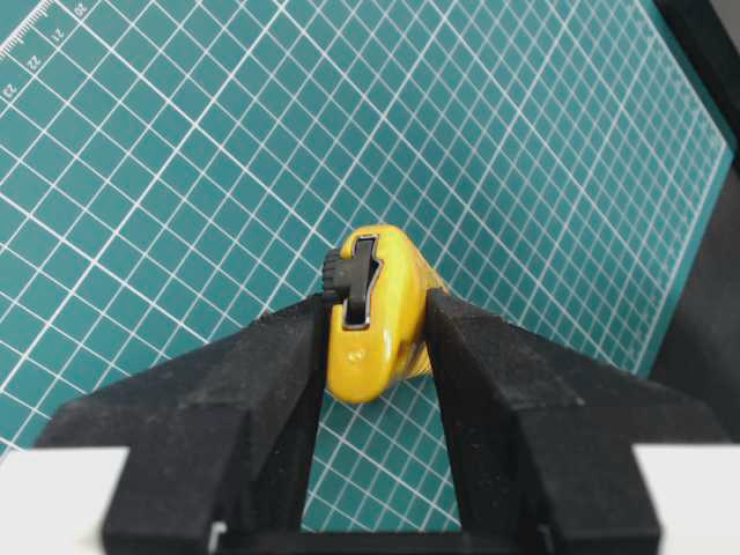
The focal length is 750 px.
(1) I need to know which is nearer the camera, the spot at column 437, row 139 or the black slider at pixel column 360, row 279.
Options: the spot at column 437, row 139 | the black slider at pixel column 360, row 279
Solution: the black slider at pixel column 360, row 279
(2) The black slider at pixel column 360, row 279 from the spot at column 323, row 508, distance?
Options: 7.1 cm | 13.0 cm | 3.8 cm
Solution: 13.0 cm
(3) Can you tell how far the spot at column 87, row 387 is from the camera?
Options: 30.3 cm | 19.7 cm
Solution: 19.7 cm
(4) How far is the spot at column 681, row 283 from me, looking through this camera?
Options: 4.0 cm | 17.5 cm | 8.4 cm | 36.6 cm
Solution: 36.6 cm
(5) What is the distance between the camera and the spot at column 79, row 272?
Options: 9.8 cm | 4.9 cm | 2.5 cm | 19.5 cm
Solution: 19.5 cm
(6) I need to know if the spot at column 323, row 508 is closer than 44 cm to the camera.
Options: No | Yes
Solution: Yes
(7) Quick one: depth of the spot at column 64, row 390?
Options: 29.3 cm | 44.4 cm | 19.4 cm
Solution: 19.4 cm
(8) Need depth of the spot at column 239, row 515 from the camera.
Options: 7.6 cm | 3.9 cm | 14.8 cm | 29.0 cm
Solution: 7.6 cm
